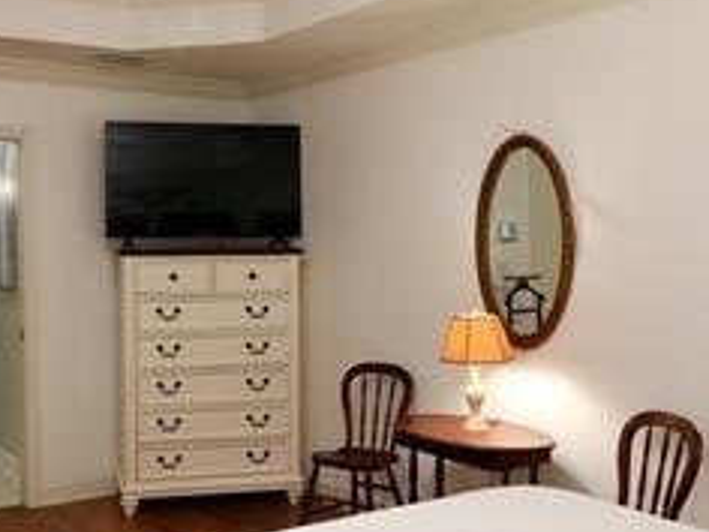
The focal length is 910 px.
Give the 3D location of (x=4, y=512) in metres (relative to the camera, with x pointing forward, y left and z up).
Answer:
(4.57, 1.83, -1.28)

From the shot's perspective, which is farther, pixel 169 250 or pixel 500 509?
pixel 169 250

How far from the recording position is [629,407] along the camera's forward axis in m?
3.55

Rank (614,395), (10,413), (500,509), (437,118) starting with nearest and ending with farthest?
1. (500,509)
2. (614,395)
3. (437,118)
4. (10,413)

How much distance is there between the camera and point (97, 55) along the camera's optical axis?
4.39 m

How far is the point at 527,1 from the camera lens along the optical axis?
370 cm

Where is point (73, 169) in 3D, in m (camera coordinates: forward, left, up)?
(4.74, 1.51, 0.52)

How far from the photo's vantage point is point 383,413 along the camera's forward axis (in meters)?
4.61

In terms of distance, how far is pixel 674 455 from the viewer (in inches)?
132

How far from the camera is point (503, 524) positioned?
2.20 metres

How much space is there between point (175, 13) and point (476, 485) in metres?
2.58

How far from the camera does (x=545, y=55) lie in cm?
376

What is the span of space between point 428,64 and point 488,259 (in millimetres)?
957

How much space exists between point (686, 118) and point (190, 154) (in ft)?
7.98

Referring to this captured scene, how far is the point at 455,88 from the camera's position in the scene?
13.6ft

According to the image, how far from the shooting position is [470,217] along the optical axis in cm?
412

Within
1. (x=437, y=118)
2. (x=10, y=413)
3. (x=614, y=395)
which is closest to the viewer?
(x=614, y=395)

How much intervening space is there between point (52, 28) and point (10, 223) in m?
1.46

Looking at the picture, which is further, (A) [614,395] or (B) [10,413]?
(B) [10,413]

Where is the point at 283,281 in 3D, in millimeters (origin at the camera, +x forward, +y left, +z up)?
(4725, 384, -77)

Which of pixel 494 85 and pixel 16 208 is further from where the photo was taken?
pixel 16 208

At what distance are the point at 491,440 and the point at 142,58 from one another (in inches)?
98.2

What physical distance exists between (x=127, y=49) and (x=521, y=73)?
71.8 inches
